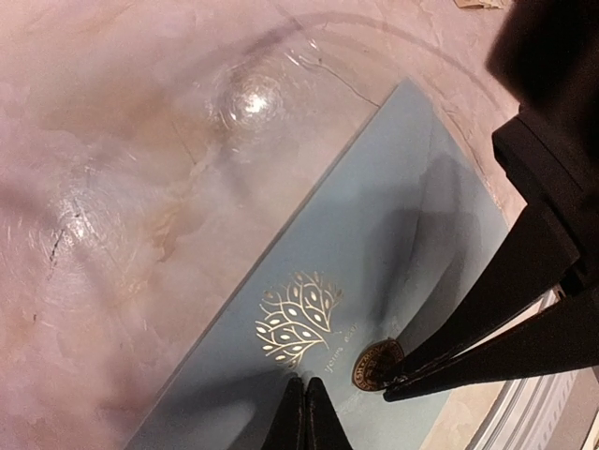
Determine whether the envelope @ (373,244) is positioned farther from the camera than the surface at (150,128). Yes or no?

Yes.

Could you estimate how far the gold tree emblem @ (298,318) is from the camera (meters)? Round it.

0.10 m.

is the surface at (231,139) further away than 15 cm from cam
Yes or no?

No.

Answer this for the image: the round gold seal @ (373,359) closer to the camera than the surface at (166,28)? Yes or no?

No.

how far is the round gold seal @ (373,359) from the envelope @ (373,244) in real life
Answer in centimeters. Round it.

4 cm.

